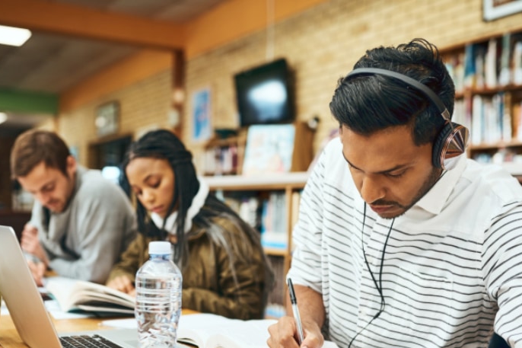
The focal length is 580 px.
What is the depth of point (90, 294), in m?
1.488
